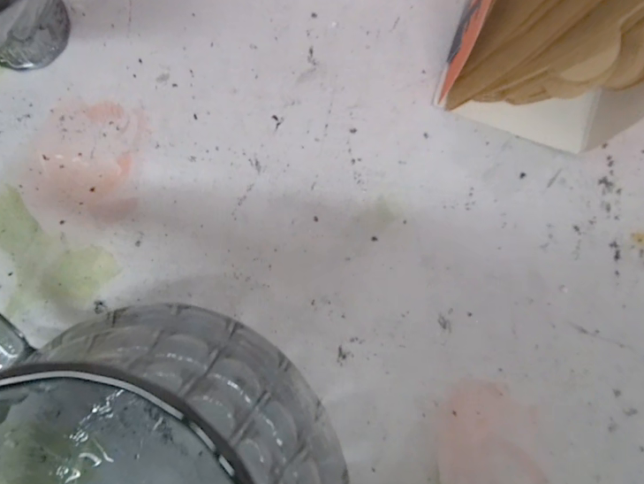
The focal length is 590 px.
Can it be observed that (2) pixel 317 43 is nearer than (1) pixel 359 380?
No

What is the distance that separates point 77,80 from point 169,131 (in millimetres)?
39

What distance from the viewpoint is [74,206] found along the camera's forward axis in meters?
0.198

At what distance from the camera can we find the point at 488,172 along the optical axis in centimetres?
20.9

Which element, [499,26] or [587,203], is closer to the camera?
[499,26]

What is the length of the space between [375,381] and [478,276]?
0.047 m

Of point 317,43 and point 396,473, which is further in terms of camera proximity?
point 317,43

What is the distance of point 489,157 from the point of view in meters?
0.210

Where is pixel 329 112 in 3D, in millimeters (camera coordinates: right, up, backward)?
(2, 42, -210)

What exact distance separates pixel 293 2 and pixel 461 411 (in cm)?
14.5

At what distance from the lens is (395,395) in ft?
0.632

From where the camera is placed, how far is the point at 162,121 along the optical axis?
0.674ft

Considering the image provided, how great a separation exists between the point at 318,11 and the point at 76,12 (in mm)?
90

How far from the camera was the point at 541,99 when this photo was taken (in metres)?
0.205

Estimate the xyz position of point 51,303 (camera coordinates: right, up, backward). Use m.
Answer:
(-0.091, -0.019, -0.191)

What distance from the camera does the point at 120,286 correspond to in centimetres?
19.4

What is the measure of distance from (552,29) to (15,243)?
0.181 meters

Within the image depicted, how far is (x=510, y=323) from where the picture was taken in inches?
7.86

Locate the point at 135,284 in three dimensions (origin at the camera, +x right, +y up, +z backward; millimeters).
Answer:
(-63, -13, -194)

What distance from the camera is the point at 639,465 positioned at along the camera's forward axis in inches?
7.62

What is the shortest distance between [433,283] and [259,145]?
0.241 ft
